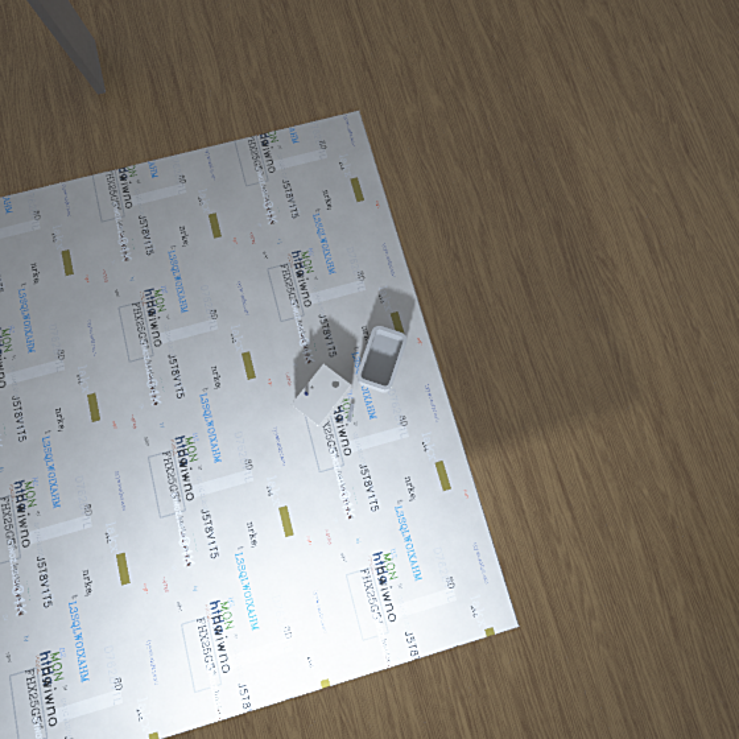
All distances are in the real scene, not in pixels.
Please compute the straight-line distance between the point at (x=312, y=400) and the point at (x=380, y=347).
15.6 centimeters.
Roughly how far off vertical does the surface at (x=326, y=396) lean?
90 deg.
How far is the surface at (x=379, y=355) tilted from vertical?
90 deg.
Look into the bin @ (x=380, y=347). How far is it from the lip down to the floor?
3.4 centimeters.
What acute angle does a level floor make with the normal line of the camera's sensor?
80 deg.
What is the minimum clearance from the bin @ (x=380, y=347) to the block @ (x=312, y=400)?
1.5 centimeters.
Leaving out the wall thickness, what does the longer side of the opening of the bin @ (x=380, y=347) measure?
9.0 centimeters.
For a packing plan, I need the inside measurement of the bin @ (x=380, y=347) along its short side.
5.0 centimeters.
